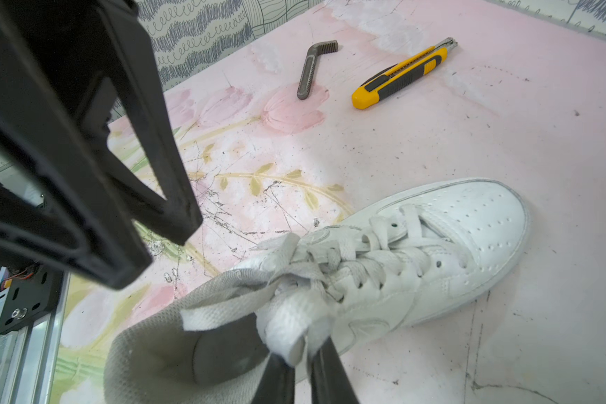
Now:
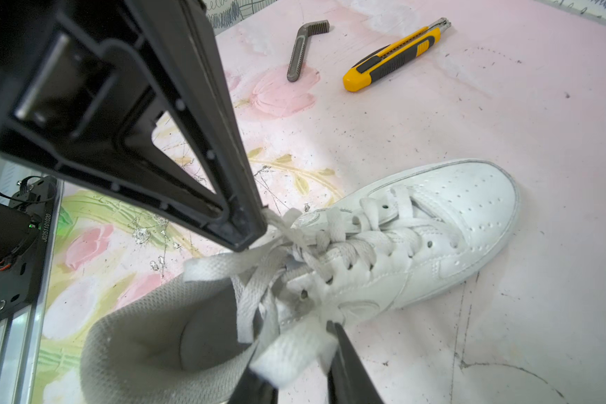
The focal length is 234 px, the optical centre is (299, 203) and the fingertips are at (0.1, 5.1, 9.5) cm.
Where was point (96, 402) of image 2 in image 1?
out of view
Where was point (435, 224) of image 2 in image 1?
[444, 244]
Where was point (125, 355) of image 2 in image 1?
[144, 367]
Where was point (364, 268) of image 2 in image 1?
[374, 287]
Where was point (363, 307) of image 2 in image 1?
[374, 325]
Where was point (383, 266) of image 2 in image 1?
[392, 285]
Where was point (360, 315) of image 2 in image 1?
[370, 333]
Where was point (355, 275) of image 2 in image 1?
[365, 294]
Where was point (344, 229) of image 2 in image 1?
[354, 247]
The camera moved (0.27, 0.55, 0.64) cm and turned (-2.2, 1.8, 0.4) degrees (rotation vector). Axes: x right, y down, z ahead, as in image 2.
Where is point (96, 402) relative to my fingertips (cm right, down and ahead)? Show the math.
In image 1: out of view, so can't triangulate
Depth ≈ 10.1 cm
Right of the camera ≈ -8.8 cm
Down from the camera ≈ 8.0 cm
Offset = (right, down, depth) − fingertips = (-8.8, 8.0, 10.1) − (0.1, 5.1, 9.5) = (-8.9, 2.9, 0.6) cm
If I closed now, would that point be between the fingertips? no
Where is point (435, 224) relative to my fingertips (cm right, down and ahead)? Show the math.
In image 1: (444, 244)
Lens distortion: small
With the camera's turn undone = (444, 244) rotated by (2.2, -1.8, -0.4) degrees = (433, 233)
Disparity in y = 233 − 224 = 9 px, too small to triangulate
Depth ≈ 13.5 cm
Right of the camera = (x − centre x) × depth ÷ focal length = (435 − 299) × 13.5 ÷ 234 = 7.8 cm
Down from the camera = (y − centre y) × depth ÷ focal length = (224 − 203) × 13.5 ÷ 234 = 1.2 cm
Offset = (right, down, depth) − fingertips = (7.8, 1.2, 13.5) − (0.1, 5.1, 9.5) = (7.7, -3.9, 4.0) cm
If I closed now, would that point be between the fingertips? no
